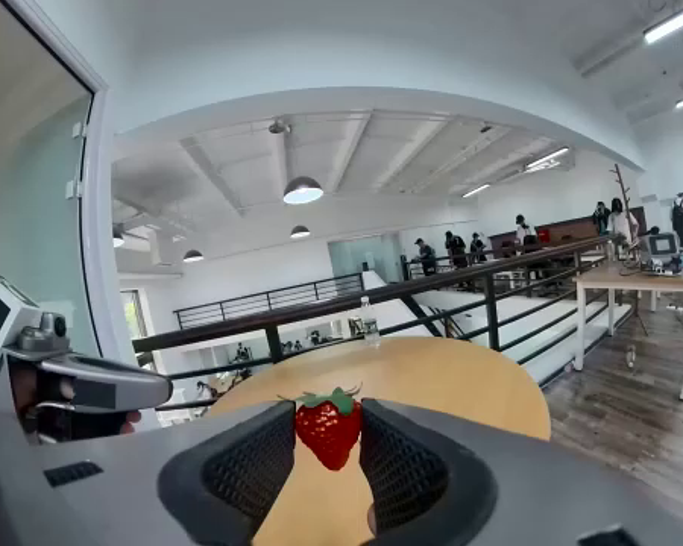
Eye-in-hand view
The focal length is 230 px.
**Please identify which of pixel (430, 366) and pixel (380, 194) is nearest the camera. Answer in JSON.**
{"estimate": "pixel (430, 366)"}

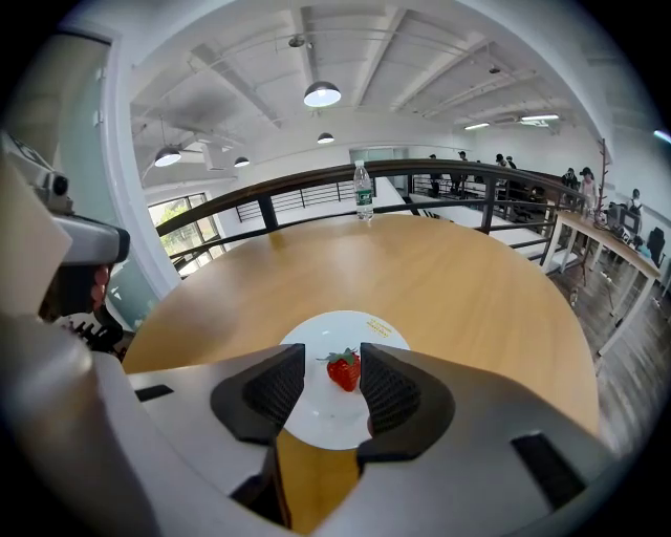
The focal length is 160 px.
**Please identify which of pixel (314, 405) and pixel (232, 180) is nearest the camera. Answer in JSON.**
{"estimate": "pixel (314, 405)"}

